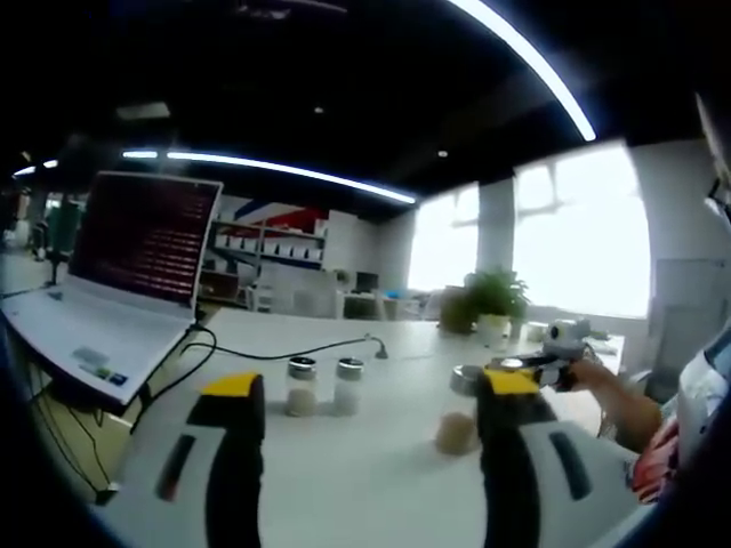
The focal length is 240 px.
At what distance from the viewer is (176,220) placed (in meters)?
0.303

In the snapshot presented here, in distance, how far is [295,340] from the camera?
0.730m

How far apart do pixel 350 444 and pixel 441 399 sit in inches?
9.49

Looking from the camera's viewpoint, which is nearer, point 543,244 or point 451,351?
point 451,351

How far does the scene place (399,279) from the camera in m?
4.832

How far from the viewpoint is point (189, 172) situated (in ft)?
11.674

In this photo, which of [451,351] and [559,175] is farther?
[559,175]

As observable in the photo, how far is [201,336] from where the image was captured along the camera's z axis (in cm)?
54.5

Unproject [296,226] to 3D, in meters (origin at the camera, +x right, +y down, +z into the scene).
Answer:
(-1.660, -0.993, 5.045)

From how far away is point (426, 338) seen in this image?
100.4 centimetres

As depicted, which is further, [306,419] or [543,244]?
[543,244]

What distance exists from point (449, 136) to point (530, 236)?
1.532 metres

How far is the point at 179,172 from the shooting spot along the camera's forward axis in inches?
136.52

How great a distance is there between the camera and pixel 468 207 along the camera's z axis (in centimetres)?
335.7

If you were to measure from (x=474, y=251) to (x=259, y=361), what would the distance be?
3234mm

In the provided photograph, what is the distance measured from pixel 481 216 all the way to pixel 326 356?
3114mm

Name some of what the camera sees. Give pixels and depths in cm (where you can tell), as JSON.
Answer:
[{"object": "potted plant", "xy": [493, 299], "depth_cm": 100.7}, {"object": "open laptop", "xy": [120, 268]}, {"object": "black cable", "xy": [281, 357]}]

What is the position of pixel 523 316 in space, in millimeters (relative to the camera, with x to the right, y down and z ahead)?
(792, 236, 1044)
